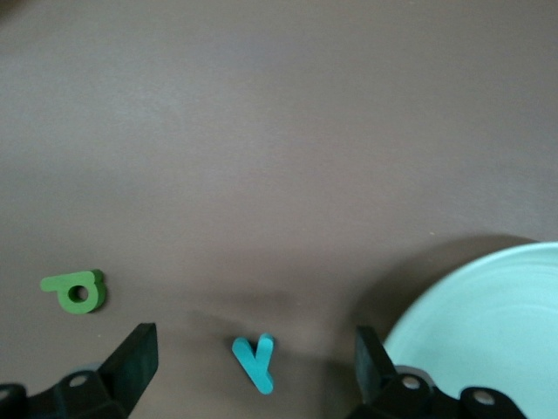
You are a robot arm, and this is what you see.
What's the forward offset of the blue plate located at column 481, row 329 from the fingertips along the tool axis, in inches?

Estimated 0.9 inches.

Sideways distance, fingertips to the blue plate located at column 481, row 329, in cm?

Looks like 12.4 centimeters to the right.

